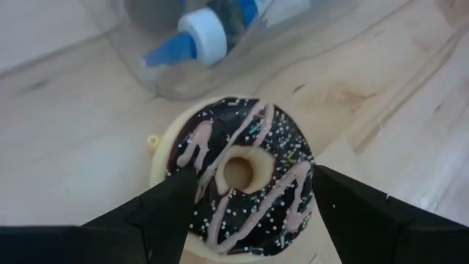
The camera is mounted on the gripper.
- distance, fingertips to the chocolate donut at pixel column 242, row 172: 1 cm
